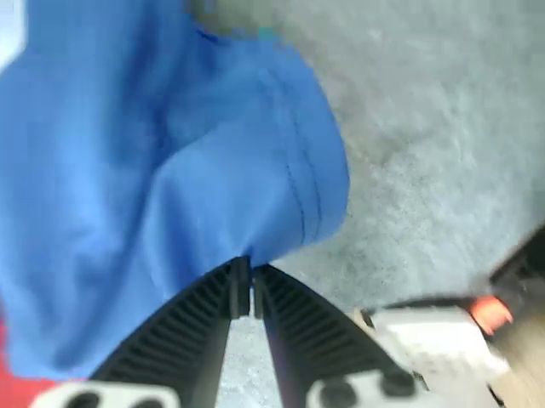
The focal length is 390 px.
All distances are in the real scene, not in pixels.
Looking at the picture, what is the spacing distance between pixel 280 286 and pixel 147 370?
47 mm

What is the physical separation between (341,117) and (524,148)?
92 mm

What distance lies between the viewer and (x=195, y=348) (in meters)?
0.090

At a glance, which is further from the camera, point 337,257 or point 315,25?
point 337,257

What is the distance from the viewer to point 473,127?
0.179m

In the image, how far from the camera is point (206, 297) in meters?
0.109

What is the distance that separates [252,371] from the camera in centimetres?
24.0

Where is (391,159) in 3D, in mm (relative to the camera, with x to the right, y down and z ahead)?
(61, -20, 185)

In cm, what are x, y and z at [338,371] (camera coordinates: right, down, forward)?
(1.6, 3.6, 8.2)

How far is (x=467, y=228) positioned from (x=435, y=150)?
0.177 feet

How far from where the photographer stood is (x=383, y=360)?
0.083m

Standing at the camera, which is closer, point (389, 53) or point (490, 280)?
point (389, 53)

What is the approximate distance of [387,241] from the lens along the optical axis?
0.210m

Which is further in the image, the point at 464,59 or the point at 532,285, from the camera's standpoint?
the point at 532,285

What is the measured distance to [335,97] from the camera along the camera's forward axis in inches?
6.57

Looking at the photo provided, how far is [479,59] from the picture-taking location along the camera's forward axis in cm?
16.2

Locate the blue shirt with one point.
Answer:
(171,169)

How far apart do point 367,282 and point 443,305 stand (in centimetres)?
5.7
